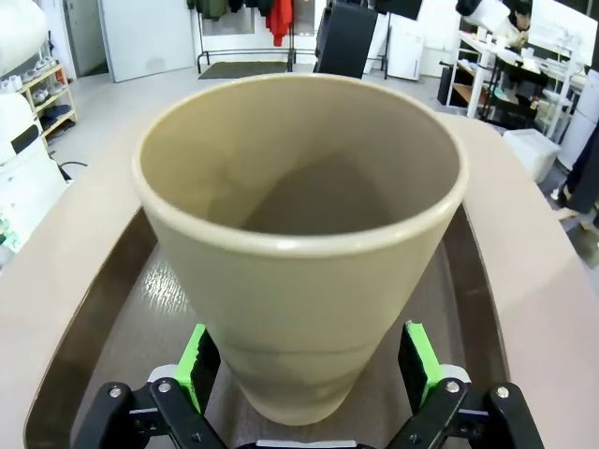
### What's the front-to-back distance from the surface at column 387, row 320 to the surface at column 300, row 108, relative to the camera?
2.3 centimetres

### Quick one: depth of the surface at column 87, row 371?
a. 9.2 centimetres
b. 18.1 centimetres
b. 18.1 centimetres

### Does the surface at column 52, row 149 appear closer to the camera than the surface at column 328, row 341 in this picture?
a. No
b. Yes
a. No

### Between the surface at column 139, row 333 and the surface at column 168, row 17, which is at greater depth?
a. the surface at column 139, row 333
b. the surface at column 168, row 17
b. the surface at column 168, row 17

